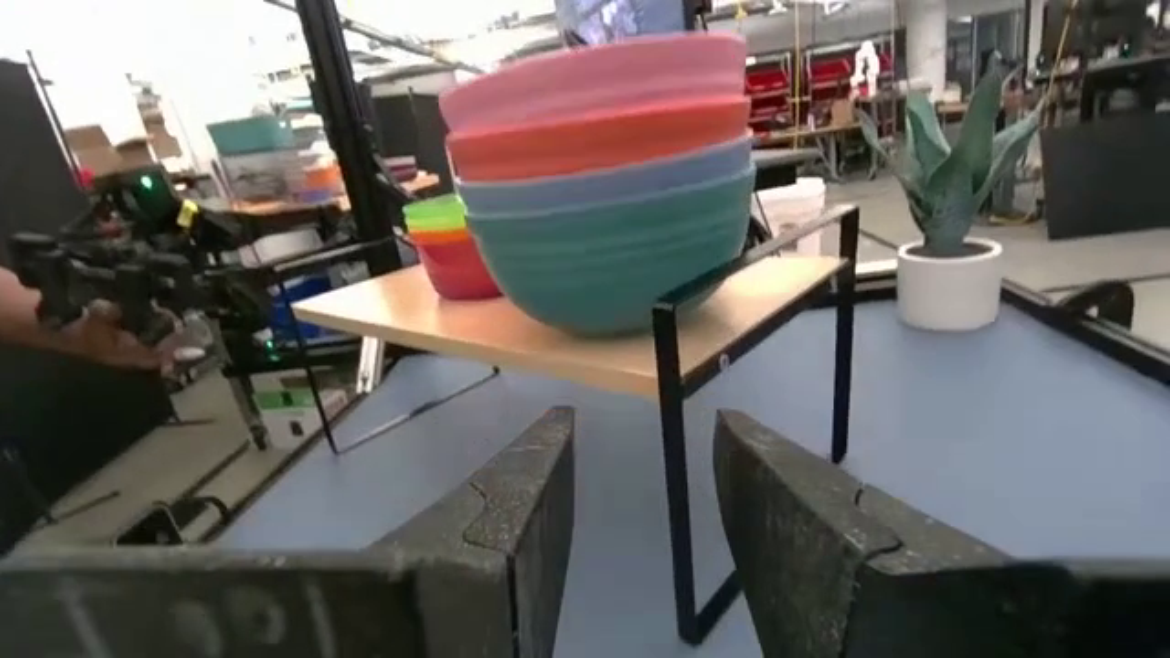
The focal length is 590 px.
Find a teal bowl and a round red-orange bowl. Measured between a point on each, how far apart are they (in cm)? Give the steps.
Teal bowl: at (587, 262), depth ≈ 25.8 cm
Round red-orange bowl: at (587, 143), depth ≈ 23.6 cm
Gap in the image plane ≈ 4.5 cm
Depth gap = 25.8 - 23.6 = 2.2 cm
Distance = √(gap in the image plane² + depth gap²) = √(4.5² + 2.2²) = 5.0 cm
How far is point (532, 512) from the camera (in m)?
0.067
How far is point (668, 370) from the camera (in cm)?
24.1
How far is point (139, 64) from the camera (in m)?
2.968
